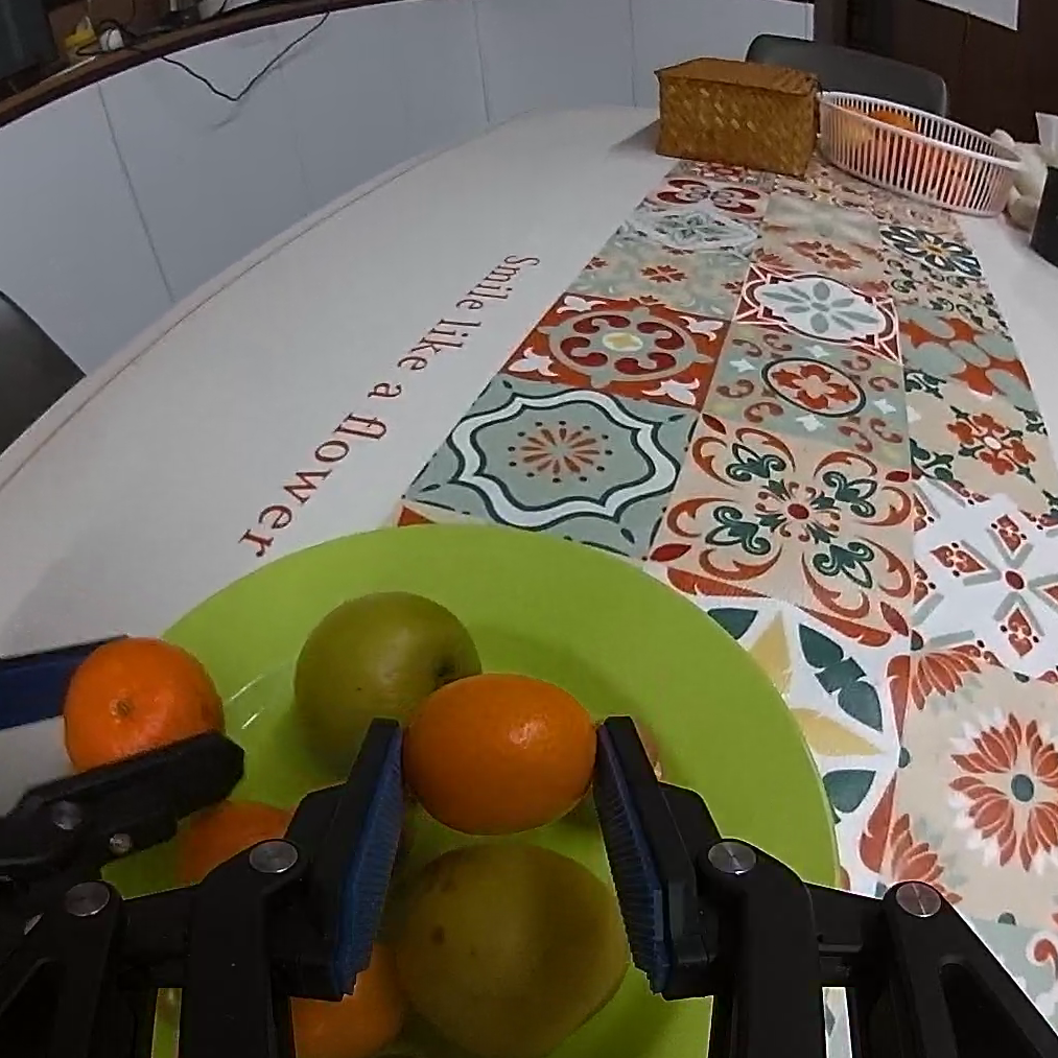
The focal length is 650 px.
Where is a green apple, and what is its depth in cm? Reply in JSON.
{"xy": [380, 659], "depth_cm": 14.7}
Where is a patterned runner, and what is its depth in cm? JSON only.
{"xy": [804, 388], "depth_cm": 27.9}
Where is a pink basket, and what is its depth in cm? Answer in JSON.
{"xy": [915, 147], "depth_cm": 43.9}
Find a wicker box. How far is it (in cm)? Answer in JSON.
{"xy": [736, 110], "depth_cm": 48.0}
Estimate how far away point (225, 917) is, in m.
0.064
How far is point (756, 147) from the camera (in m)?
0.501
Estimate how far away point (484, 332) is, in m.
0.330
